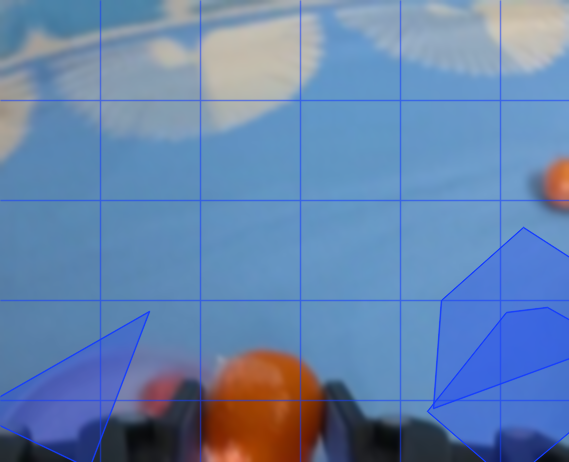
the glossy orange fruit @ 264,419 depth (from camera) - 13 cm
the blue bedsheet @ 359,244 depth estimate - 41 cm
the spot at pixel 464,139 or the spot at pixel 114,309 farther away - the spot at pixel 464,139
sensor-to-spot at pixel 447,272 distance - 38 cm
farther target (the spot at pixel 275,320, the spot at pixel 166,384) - the spot at pixel 275,320
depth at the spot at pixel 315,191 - 44 cm
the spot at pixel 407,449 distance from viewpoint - 9 cm
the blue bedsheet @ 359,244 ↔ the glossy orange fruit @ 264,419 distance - 29 cm
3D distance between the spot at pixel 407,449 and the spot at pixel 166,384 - 25 cm
